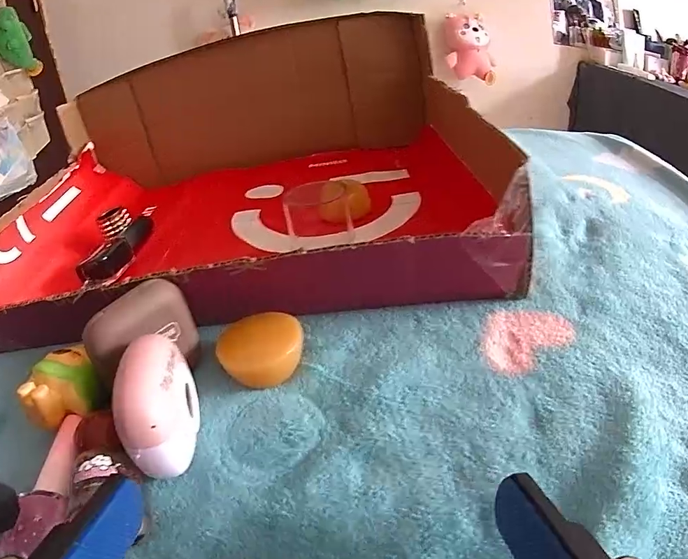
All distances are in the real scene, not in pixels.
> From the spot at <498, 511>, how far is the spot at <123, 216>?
About 12.7 in.
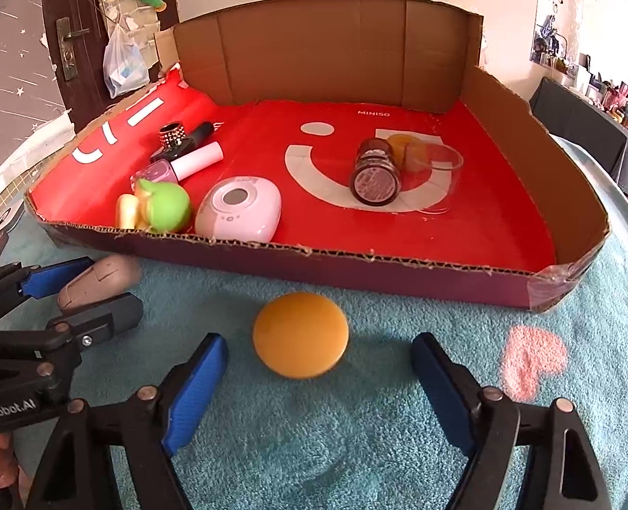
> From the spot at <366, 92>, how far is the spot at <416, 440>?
About 12.8 in.
